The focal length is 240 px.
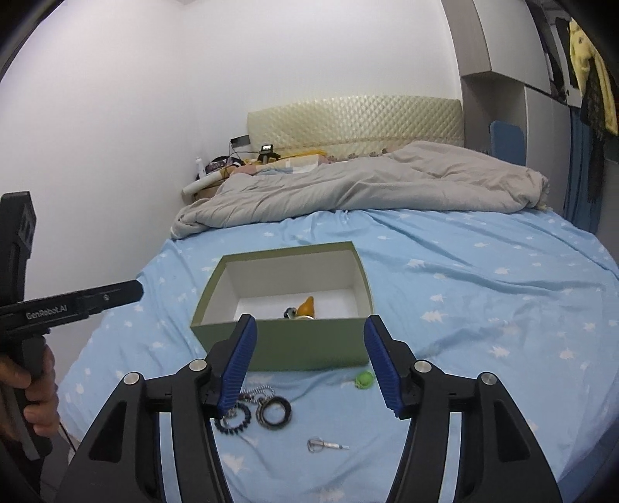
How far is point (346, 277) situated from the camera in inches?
17.29

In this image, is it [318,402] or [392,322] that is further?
[392,322]

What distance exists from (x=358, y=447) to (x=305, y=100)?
1.965 meters

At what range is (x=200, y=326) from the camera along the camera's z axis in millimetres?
274

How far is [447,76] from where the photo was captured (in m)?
1.246

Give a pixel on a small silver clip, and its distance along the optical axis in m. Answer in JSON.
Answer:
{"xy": [327, 444], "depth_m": 0.213}

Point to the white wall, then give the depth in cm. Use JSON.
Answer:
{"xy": [115, 154], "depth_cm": 85.6}

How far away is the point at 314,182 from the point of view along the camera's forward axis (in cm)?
86.6

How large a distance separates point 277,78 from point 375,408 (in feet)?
6.657

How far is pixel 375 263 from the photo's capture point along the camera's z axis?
20.07 inches

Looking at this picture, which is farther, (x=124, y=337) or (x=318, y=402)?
(x=124, y=337)

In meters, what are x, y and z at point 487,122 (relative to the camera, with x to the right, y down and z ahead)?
(1.514, -1.134, 1.313)

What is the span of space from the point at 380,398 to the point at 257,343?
0.583ft

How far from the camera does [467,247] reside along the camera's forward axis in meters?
0.501

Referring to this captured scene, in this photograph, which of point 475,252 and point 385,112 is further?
point 385,112

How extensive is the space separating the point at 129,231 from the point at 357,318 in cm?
128.8

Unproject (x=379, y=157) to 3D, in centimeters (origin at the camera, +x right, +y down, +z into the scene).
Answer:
(42.6, -58.6, 125.9)

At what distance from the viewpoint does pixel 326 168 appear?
1.227 metres

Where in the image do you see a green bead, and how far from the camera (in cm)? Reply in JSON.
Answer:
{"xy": [365, 379], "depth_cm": 28.1}

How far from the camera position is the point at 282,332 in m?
0.277
